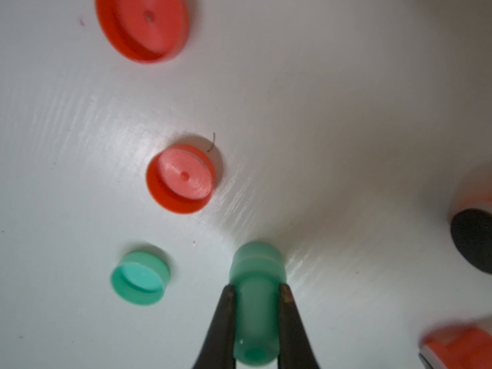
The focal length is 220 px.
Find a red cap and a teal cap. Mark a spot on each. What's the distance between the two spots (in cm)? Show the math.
Red cap: pixel (475, 356), depth ≈ 11.2 cm
Teal cap: pixel (140, 276), depth ≈ 11.3 cm
Gap in the image plane ≈ 17.1 cm
Depth gap = 11.3 - 11.2 = 0.1 cm
Total distance = √(gap in the image plane² + depth gap²) = √(17.1² + 0.1²) = 17.1 cm
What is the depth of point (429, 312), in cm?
12.1
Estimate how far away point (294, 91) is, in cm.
8.1
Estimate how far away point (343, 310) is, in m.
0.121
